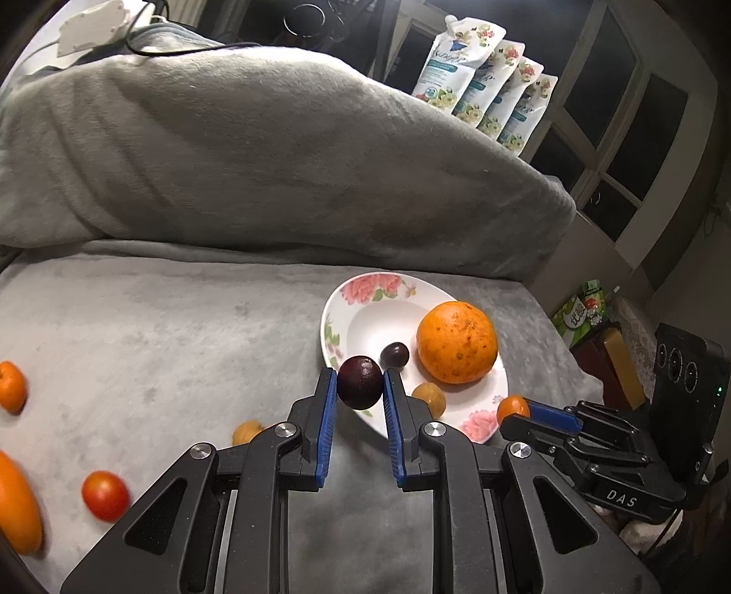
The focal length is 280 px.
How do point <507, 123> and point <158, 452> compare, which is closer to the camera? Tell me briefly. Point <158, 452> sits closer.
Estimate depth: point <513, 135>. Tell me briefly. Point <513, 135> sits about 42.9 centimeters away.
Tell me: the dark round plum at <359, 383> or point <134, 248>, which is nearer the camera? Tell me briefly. The dark round plum at <359, 383> is closer.
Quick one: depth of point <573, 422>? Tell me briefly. Its depth is about 14.1 centimeters.
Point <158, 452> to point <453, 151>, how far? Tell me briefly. Somewhere around 35.2 centimeters.
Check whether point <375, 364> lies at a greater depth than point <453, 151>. nope
